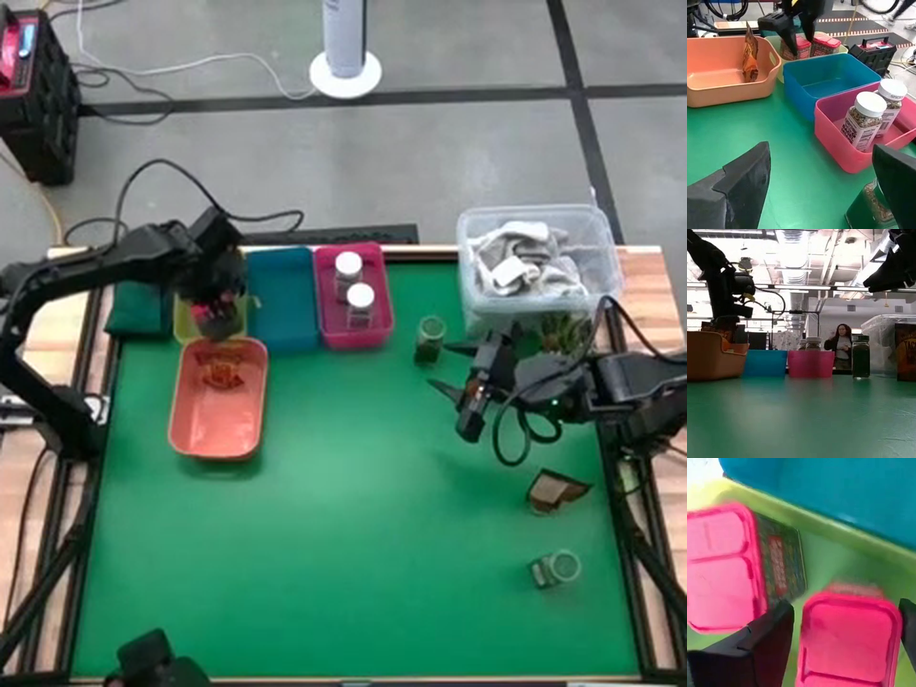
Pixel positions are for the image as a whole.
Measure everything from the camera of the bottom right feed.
- the pink block at (850, 639) gripper-relative location (centimetres; use signs: + is left and up and forward): (-0.1, -0.1, -2.2)
